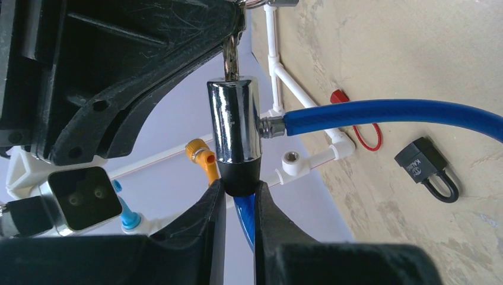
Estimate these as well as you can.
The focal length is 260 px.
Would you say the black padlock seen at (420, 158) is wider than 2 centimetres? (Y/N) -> Y
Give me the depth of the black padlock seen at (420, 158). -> 33.6 centimetres
